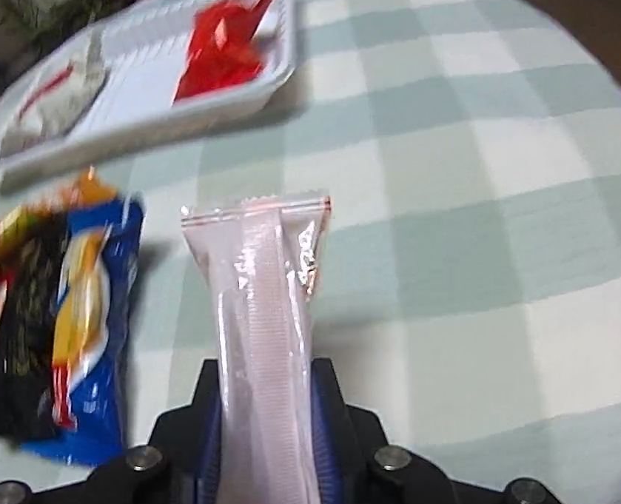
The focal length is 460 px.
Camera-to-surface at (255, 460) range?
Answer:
92 millimeters
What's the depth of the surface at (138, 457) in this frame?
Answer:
73 millimeters
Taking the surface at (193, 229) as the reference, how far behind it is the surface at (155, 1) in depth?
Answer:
369 millimeters
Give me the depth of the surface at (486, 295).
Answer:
175 millimeters
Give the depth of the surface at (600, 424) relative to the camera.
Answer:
132 millimeters
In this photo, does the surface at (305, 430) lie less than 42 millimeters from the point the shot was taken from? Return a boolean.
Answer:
false
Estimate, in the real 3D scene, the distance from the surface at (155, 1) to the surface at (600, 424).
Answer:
600 millimeters
